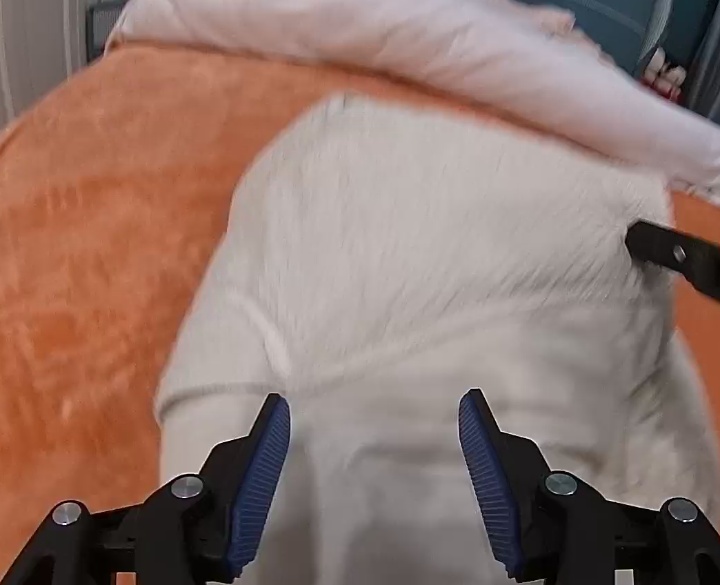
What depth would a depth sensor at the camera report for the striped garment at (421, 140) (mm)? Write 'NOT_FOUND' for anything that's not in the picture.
NOT_FOUND
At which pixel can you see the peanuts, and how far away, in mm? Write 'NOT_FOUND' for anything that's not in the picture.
NOT_FOUND
Please report the distance between the lens and pixel (347, 353). Measure in mm.
151 mm or so.
Depth estimate for the orange bed at (32, 263), please. Measure in mm. Write 'NOT_FOUND' for anything that's not in the picture.
That's 306 mm.
